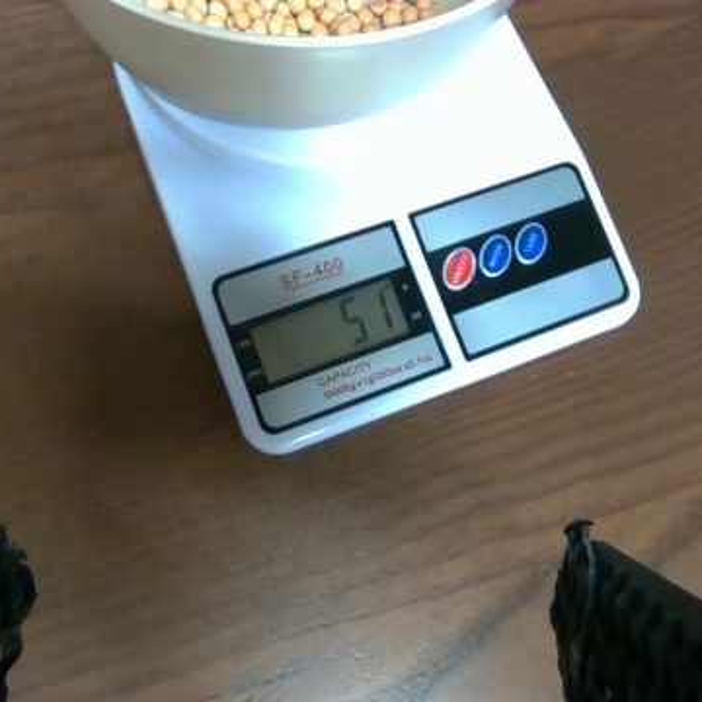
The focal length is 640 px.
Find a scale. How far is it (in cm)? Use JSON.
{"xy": [398, 244], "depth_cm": 22.1}
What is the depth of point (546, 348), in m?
0.22
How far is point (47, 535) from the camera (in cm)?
20.9
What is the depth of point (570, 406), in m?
0.23
